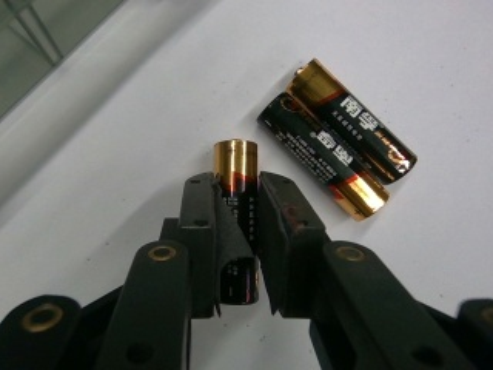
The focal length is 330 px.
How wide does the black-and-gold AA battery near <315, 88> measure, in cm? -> 1.2 cm
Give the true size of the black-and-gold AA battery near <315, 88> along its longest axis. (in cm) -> 4.8 cm
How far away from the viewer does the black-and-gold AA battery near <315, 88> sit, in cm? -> 10.9 cm
